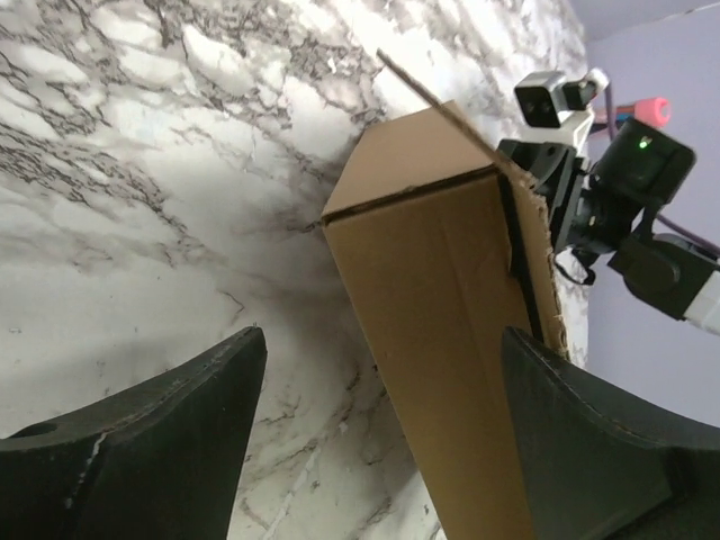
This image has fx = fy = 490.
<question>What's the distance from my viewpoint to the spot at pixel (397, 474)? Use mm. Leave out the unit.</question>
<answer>347</answer>
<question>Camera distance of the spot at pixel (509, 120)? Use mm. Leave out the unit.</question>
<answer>524</answer>
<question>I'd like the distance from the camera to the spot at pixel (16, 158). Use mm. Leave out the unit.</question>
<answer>177</answer>
